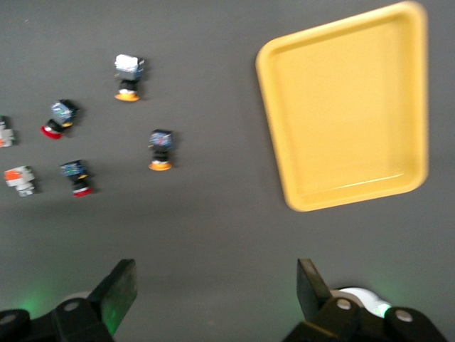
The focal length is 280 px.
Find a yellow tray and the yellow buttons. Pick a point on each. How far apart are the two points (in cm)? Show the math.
Yellow tray: at (352, 107), depth ≈ 50.6 cm
Yellow buttons: at (129, 77), depth ≈ 49.6 cm
Offset in the image plane ≈ 41.2 cm
Depth offset = 50.6 − 49.6 = 1.0 cm
Distance = √(offset in the image plane² + depth offset²) = √(41.2² + 1.0²) = 41.2 cm
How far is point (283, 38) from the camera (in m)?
0.447
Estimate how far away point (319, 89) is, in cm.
49.8
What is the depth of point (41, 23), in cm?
49.7
